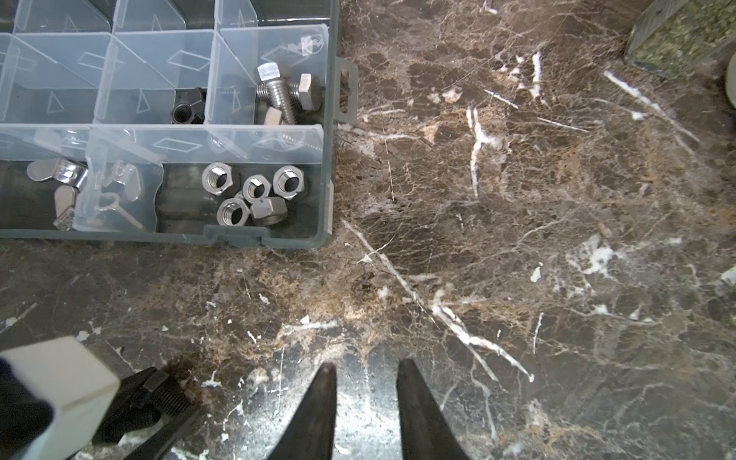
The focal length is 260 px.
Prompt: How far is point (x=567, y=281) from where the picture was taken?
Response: 7.4 inches

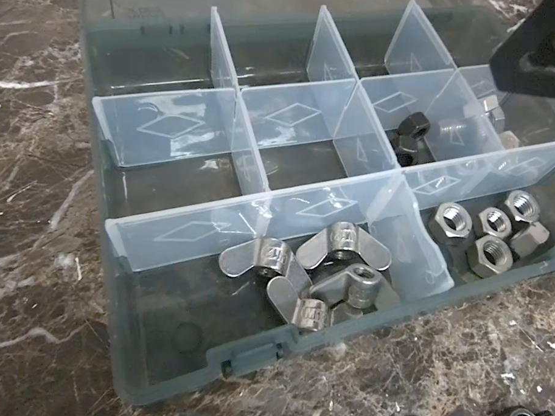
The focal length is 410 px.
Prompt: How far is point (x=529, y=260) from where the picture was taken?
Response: 10.6 inches

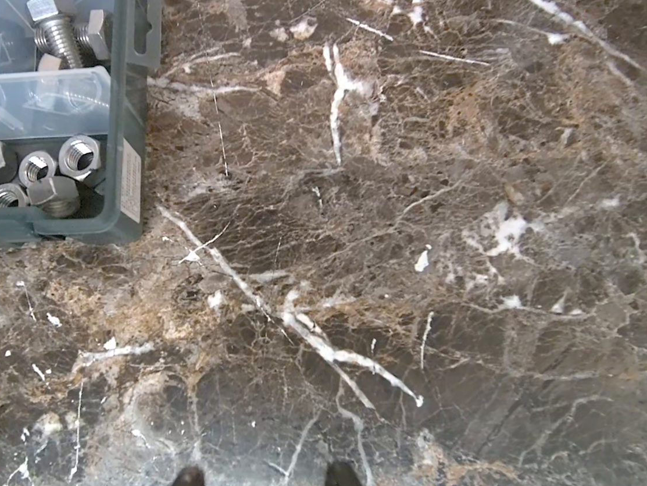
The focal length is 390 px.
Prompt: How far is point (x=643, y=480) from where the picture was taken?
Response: 8.1 inches

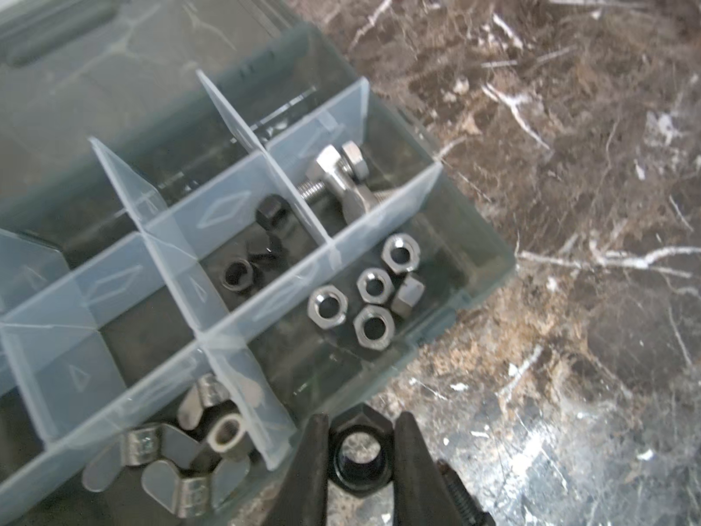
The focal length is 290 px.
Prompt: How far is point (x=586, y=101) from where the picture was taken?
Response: 9.0 inches

